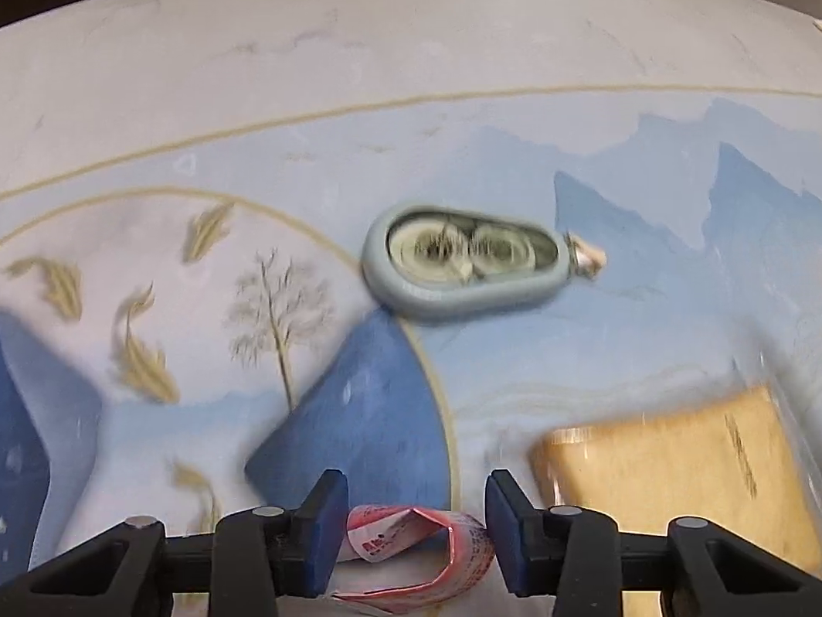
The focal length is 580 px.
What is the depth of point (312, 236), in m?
0.232
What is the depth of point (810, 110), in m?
0.363
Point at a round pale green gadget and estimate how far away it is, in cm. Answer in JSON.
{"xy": [432, 261], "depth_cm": 21.7}
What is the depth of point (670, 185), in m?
0.280
